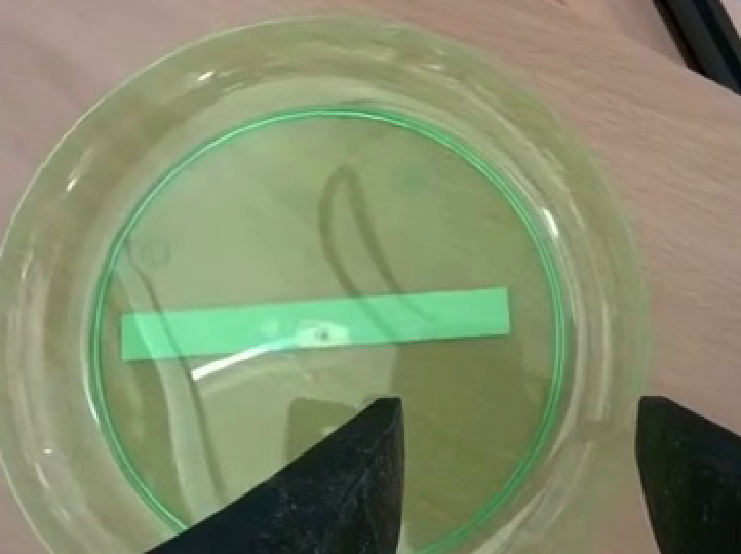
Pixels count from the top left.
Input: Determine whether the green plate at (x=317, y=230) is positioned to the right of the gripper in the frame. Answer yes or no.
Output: no
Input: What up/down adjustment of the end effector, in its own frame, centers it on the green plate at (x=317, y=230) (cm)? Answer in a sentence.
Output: The gripper's vertical error to the green plate at (x=317, y=230), expressed in its own frame, is 1.1 centimetres up.
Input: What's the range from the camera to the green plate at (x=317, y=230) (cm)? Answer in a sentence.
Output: The depth at the green plate at (x=317, y=230) is 18.0 centimetres.
